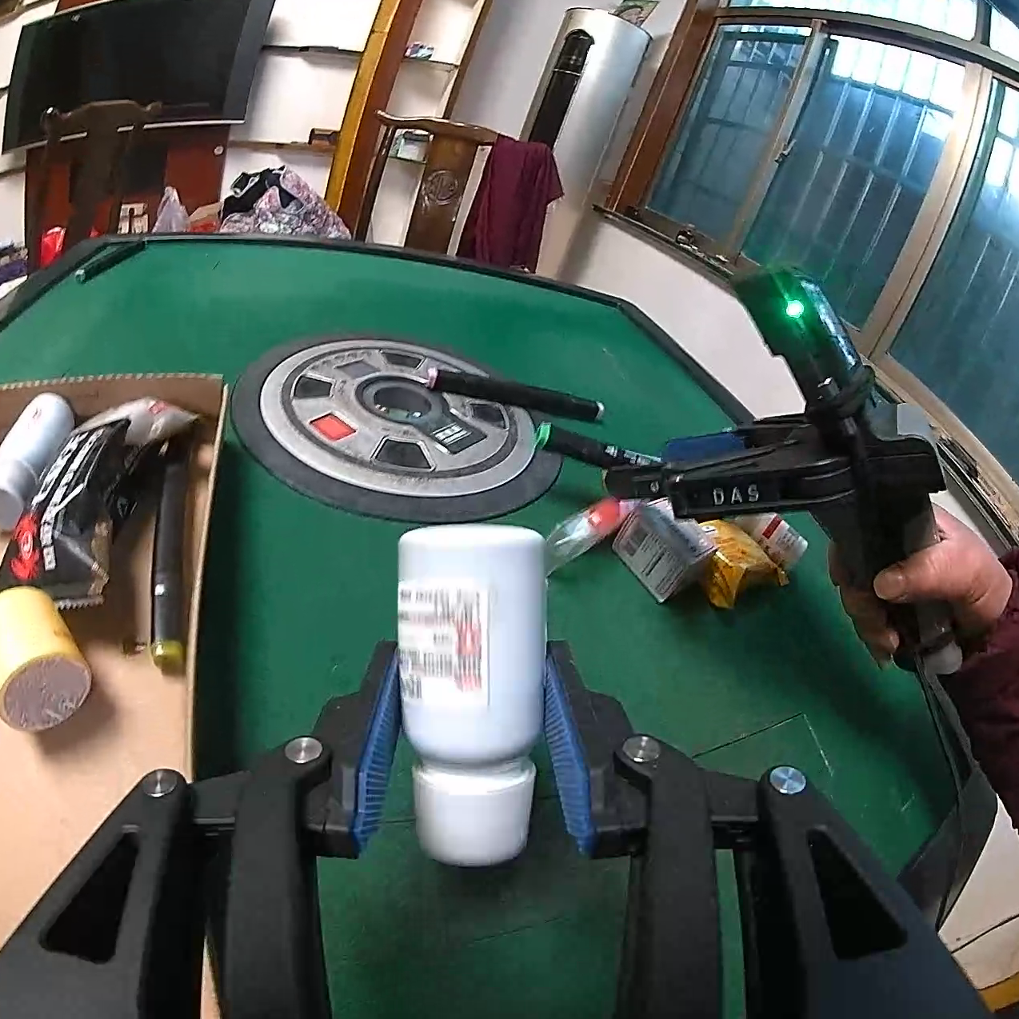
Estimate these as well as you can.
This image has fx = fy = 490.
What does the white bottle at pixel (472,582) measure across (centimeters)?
About 3.0 cm
